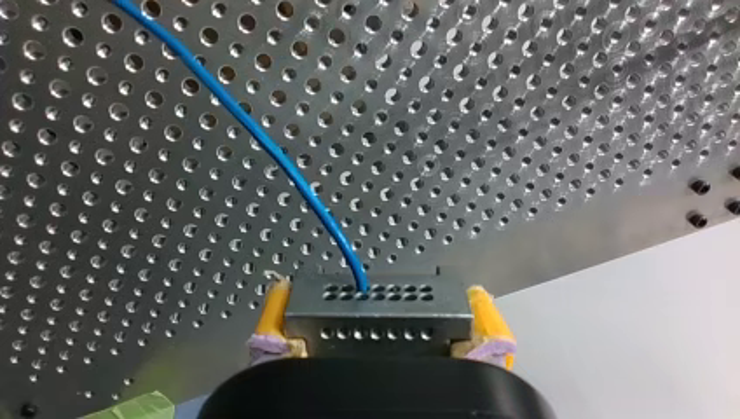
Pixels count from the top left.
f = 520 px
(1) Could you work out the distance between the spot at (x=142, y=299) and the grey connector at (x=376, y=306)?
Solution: ~10.8 in
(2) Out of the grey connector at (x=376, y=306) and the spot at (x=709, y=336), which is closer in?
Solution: It's the grey connector at (x=376, y=306).
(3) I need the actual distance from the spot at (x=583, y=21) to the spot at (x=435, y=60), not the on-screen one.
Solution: Straight line: 3.3 in.
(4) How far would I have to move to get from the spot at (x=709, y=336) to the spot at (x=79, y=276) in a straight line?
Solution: roughly 32.4 in
